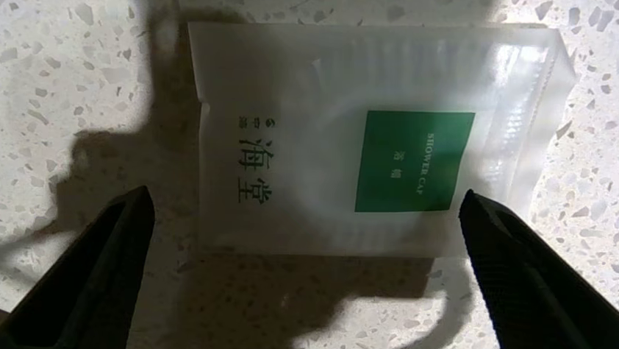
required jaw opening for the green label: 2.8 centimeters
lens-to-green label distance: 13.2 centimeters
